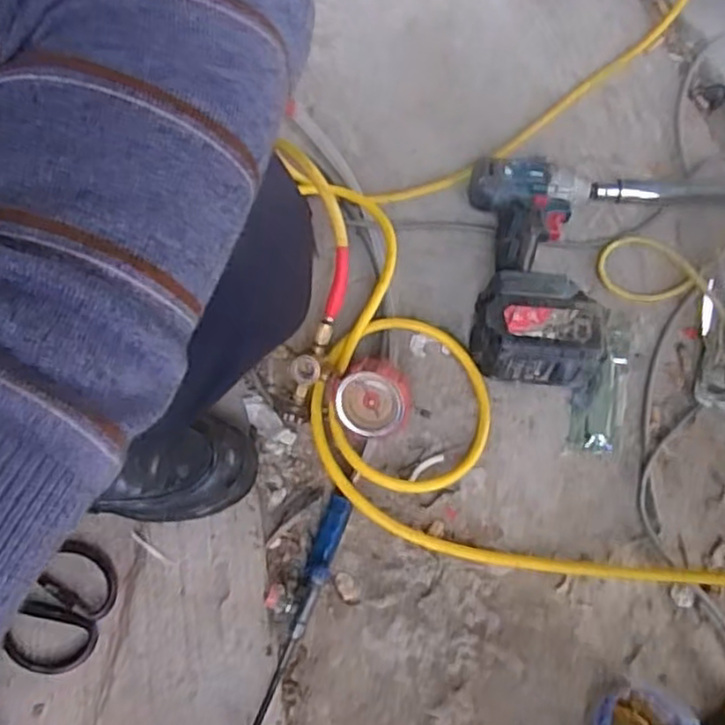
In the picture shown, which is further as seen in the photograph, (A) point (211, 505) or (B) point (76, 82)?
(A) point (211, 505)

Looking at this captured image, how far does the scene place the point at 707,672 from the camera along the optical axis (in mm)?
608

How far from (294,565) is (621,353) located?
0.393 m

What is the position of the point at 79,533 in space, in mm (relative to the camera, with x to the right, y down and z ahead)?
(-264, 159, 638)

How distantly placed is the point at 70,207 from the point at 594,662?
0.607 m

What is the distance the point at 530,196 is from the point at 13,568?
0.702m

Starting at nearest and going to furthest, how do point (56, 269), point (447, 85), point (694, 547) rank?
1. point (56, 269)
2. point (694, 547)
3. point (447, 85)

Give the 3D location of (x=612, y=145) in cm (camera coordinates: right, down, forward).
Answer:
(30.4, -26.4, 83.9)

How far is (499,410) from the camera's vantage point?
701 mm

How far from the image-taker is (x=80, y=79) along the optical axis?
0.163 metres

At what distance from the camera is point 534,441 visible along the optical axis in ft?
2.282

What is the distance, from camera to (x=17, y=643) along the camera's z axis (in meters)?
0.592

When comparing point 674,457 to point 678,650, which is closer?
point 678,650

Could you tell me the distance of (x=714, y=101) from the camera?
2.815 ft

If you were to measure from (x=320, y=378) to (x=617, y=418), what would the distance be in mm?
303

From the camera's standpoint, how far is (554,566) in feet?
2.048

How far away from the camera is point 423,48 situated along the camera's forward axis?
2.995 ft

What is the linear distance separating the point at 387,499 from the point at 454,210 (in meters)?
0.345

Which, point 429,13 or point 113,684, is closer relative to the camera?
point 113,684

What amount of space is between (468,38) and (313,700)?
2.676 feet

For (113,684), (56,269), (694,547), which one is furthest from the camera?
(694,547)

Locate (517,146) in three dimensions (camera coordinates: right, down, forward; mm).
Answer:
(188, -262, 831)

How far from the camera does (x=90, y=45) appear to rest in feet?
0.547
